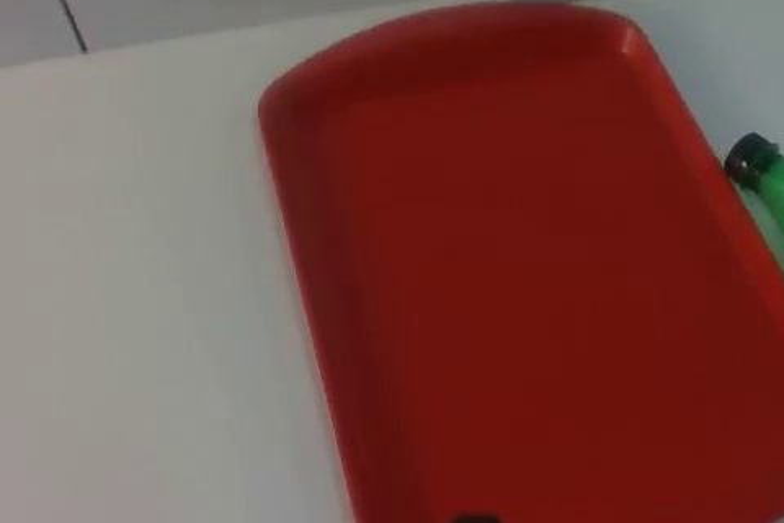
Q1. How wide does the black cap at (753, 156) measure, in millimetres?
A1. 24 millimetres

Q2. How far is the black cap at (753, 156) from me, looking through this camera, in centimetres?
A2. 56.8 centimetres

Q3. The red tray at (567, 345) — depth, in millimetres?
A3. 535 millimetres

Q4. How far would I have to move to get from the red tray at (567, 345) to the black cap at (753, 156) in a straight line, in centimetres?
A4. 15.4 centimetres

